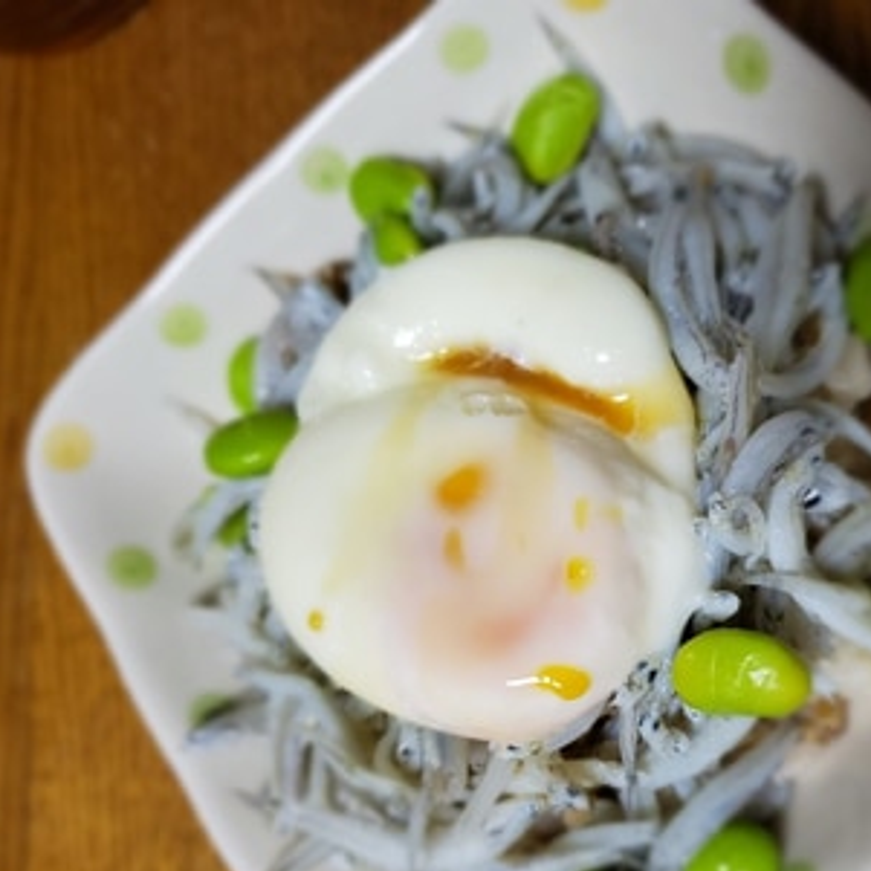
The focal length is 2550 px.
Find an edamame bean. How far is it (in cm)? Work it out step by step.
Position in the image: (742, 675)
Edge pixels: (675, 664), (811, 684)
Size in pixels = √((811 - 675)² + (684 - 664)²) = 137 px
Actual size ≈ 1.8 cm
Depth = focal length · actual size / size in pixels = 2550 · 1.8 / 137 = 33.5 cm
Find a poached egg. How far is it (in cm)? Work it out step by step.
Position in the image: (490, 493)
Edge pixels: (444, 730), (536, 244)
Size in pixels = √((536 - 444)² + (730 - 244)²) = 495 px
Actual size ≈ 6.7 cm
Depth = focal length · actual size / size in pixels = 2550 · 6.7 / 495 = 34.5 cm
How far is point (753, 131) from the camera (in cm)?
38.0
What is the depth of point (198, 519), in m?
0.395
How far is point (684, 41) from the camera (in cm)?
37.8
